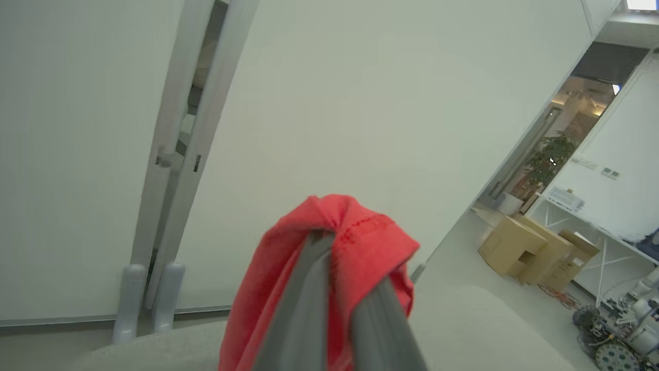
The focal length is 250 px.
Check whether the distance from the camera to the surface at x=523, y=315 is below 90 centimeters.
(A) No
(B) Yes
(A)
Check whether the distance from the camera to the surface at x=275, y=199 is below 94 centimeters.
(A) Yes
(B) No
(A)
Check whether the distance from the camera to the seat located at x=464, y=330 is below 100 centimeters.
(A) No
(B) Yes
(B)
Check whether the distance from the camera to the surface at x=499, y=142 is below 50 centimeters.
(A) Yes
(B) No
(B)
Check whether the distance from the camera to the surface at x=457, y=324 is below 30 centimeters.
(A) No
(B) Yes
(A)
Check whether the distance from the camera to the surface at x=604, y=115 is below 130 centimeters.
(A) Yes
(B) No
(B)
